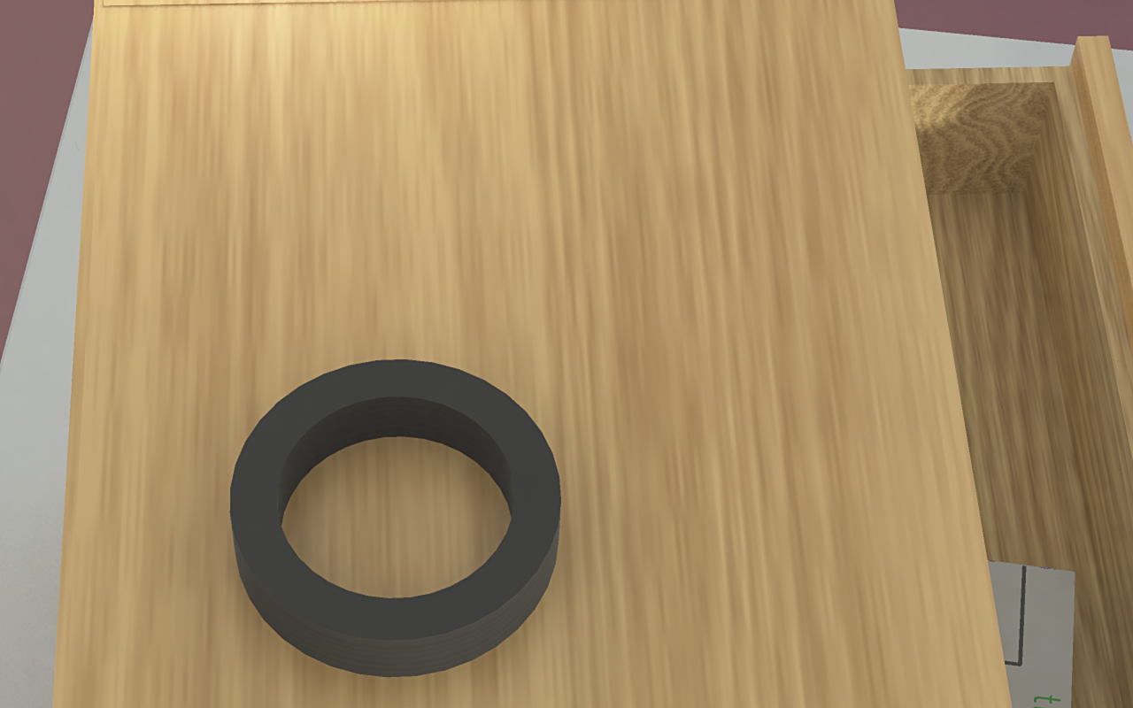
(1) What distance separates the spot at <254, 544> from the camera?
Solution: Roughly 85.4 centimetres.
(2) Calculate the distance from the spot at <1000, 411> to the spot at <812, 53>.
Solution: The distance is about 15.8 centimetres.
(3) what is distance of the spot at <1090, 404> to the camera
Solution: Somewhere near 101.0 centimetres.
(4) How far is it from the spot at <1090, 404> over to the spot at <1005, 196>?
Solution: About 13.0 centimetres apart.
